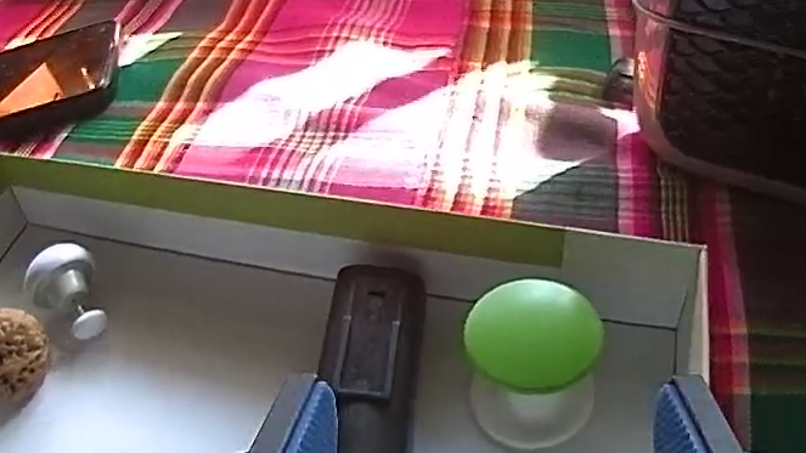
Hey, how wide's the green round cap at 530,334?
approximately 3.3 cm

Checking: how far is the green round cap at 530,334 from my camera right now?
approximately 17.5 cm

